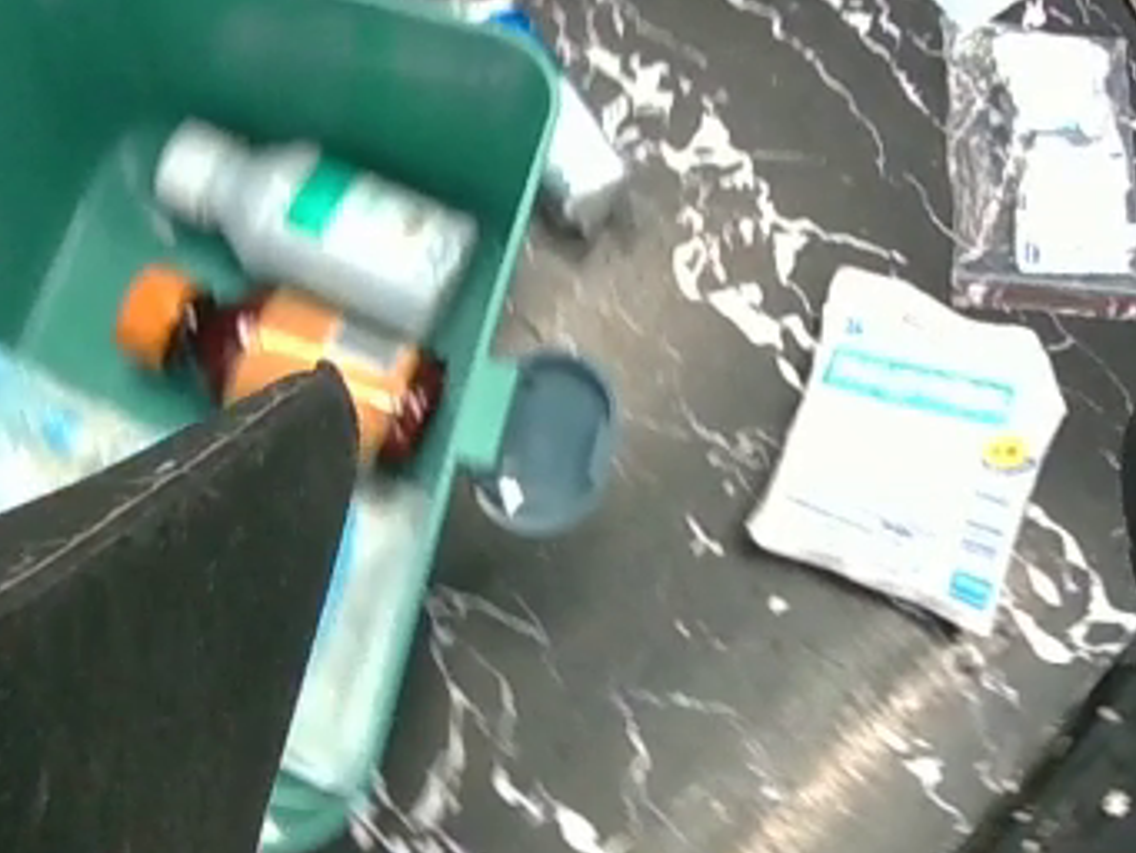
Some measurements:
Q1. Check which of the bottle at 261,338 and the white packet at 927,418 is farther from the camera.
A1. Of the bottle at 261,338 and the white packet at 927,418, the one with the larger depth is the white packet.

Q2. Before I pick it up, is the white packet at 927,418 wider than 20 centimetres?
A2. No.

